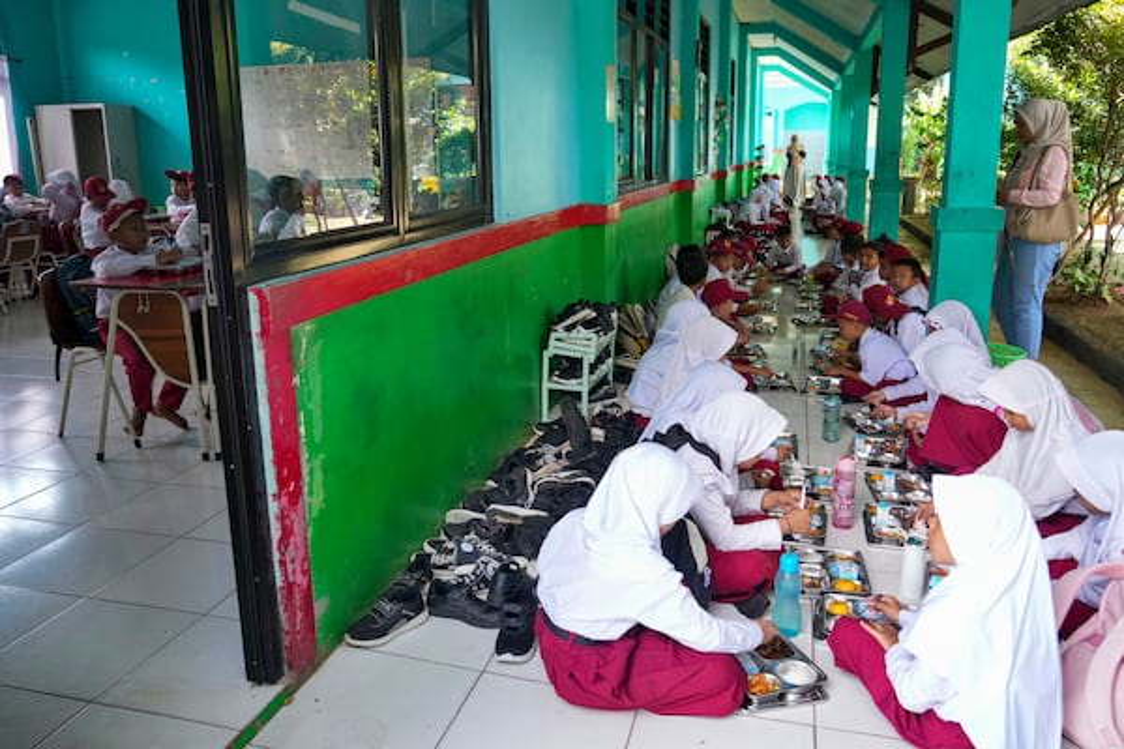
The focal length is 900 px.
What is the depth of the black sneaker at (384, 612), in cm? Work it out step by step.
Edge pixels: (361, 647), (427, 582)
True size across the line of sight ≈ 32.1 cm
Apparent size = sqrt((427 - 361)^2 + (647 - 582)^2) = 93 px
Distance = focal length * true size / apparent size = 900 * 32.1 / 93 = 310.6 cm
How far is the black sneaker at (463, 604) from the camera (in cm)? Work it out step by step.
Edge pixels: (427, 594), (499, 613)
True size across the line of sight ≈ 26.5 cm
Apparent size = sqrt((499 - 427)^2 + (613 - 594)^2) = 74 px
Distance = focal length * true size / apparent size = 900 * 26.5 / 74 = 322.3 cm
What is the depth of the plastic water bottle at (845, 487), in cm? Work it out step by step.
Edge pixels: (845, 455), (842, 529)
True size across the line of sight ≈ 31.4 cm
Apparent size = sqrt((845 - 842)^2 + (529 - 455)^2) = 74 px
Distance = focal length * true size / apparent size = 900 * 31.4 / 74 = 381.9 cm
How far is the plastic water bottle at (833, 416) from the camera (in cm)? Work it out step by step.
Edge pixels: (832, 395), (831, 443)
True size across the line of sight ≈ 26.7 cm
Apparent size = sqrt((832 - 831)^2 + (443 - 395)^2) = 48 px
Distance = focal length * true size / apparent size = 900 * 26.7 / 48 = 500.6 cm
